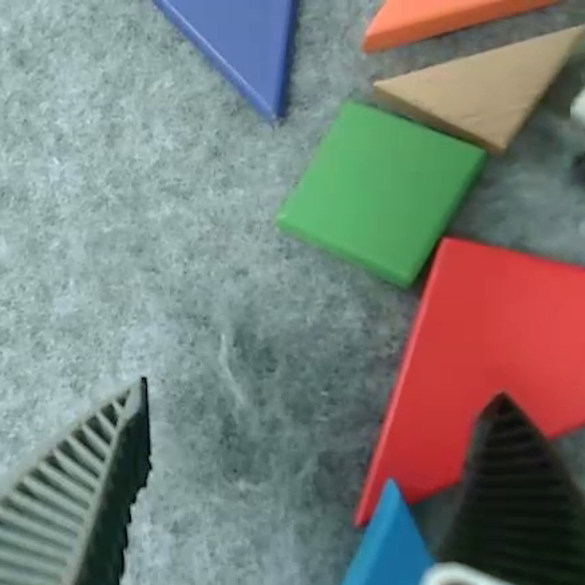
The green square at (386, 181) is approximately 3.4 cm in width.
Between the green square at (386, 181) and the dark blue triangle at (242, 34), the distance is 5.5 cm.
